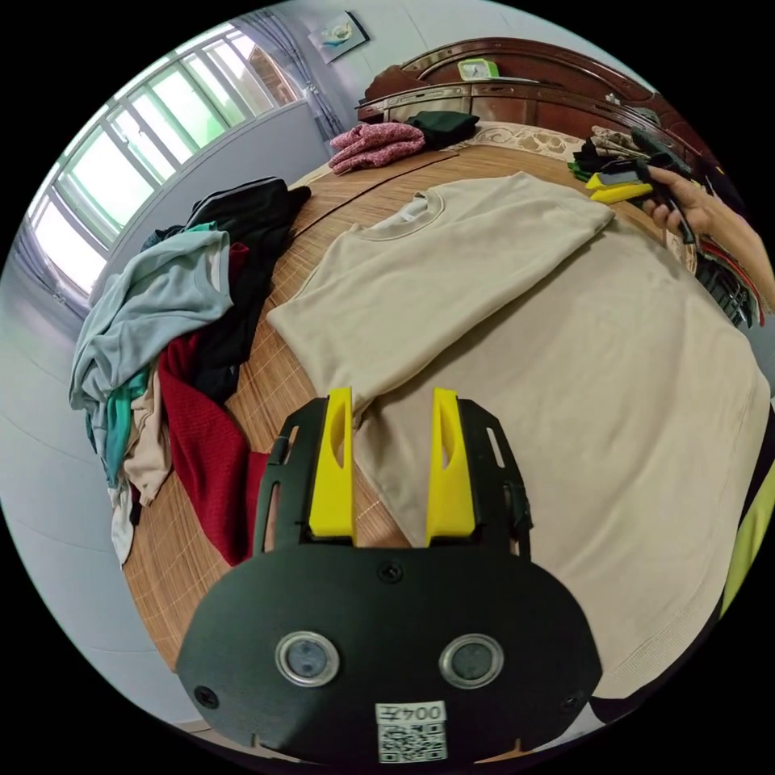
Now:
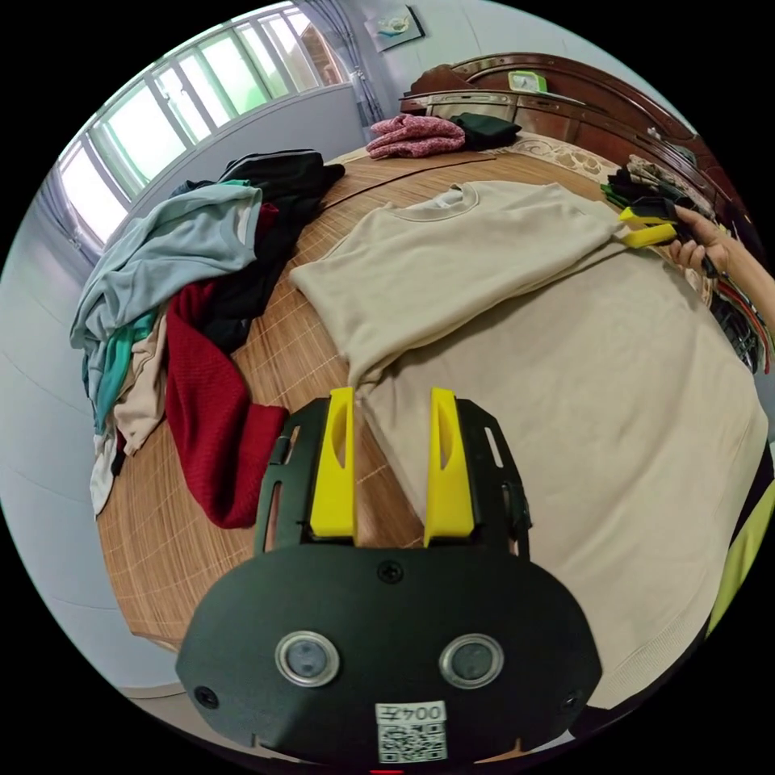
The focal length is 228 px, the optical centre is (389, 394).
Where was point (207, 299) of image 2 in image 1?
[193, 351]
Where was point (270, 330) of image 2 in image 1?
[258, 376]
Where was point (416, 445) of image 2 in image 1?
[403, 482]
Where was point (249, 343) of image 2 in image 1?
[240, 390]
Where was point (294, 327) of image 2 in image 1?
[279, 370]
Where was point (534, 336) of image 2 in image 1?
[510, 353]
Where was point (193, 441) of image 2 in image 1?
[203, 491]
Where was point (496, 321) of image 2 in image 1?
[471, 344]
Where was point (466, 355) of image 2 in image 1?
[443, 385]
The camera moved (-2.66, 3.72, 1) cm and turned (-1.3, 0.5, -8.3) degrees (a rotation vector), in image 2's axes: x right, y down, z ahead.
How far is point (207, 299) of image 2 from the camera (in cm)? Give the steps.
Same point in image 1: (193, 351)
Lens distortion: too large to triangulate
Estimated depth ~ 36.1 cm
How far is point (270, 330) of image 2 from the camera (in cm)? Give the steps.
Same point in image 1: (258, 376)
Lens distortion: too large to triangulate
Estimated depth ~ 37.8 cm
